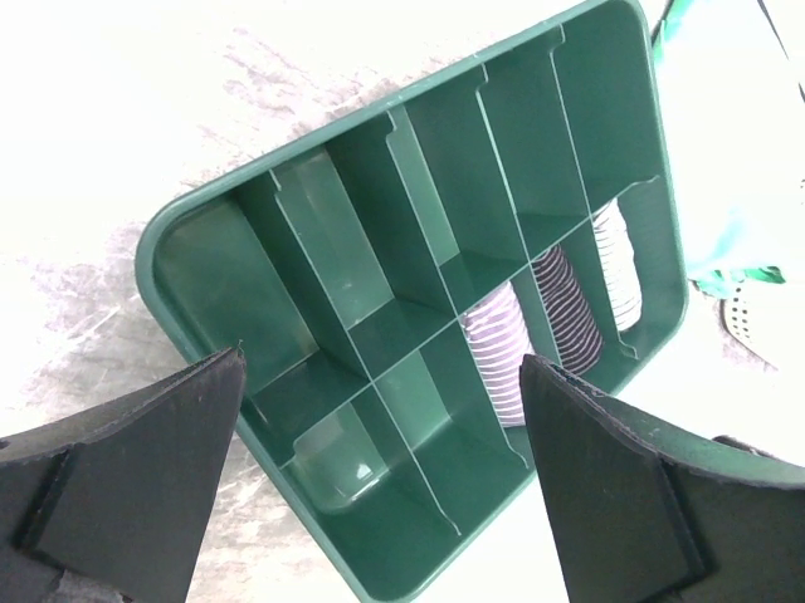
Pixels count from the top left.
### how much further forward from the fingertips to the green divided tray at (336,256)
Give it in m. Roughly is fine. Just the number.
0.13

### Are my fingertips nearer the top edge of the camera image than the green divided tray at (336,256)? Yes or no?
no

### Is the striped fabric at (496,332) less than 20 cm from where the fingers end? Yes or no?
yes

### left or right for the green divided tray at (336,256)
left

